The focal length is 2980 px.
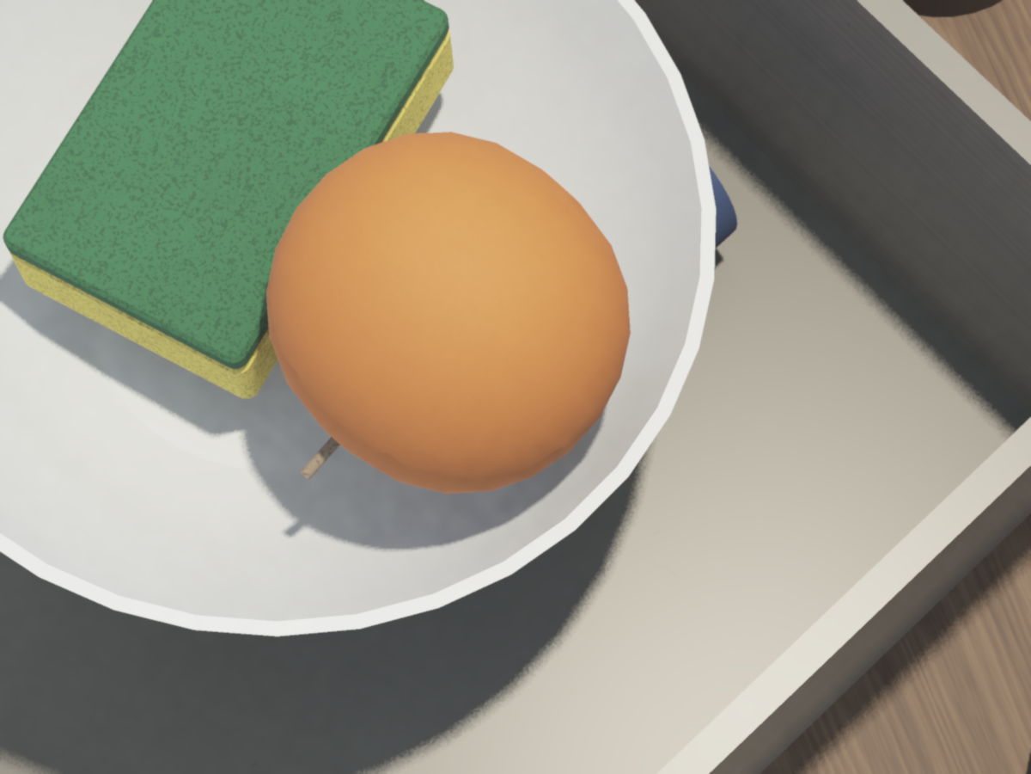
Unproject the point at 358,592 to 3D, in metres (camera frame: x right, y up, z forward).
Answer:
(-0.033, -0.043, 0.620)

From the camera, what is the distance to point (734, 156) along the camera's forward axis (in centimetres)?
74.2

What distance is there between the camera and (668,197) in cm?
65.0

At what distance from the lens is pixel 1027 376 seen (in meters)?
0.707

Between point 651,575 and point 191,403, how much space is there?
0.400 feet

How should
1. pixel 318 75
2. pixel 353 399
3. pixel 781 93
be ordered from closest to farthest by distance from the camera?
pixel 353 399
pixel 318 75
pixel 781 93

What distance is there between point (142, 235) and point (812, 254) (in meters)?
0.184

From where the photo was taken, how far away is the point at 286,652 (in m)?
0.706

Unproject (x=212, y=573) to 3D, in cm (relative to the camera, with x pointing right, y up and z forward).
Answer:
(-6.4, -3.9, 63.1)

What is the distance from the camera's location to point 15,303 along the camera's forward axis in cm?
66.3

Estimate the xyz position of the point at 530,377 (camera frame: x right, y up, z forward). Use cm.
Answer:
(0.3, 0.2, 58.4)

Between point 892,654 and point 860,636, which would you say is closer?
point 860,636

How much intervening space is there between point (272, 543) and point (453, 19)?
0.423 ft

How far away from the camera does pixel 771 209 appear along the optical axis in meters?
0.738

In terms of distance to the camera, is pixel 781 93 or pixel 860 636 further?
pixel 781 93

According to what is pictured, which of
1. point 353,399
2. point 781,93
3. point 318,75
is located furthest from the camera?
point 781,93

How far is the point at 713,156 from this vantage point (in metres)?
0.742

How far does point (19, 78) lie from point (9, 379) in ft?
0.227

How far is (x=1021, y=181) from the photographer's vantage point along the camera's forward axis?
627mm

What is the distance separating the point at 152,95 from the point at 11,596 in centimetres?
13.8

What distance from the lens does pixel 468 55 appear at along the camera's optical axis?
2.242ft
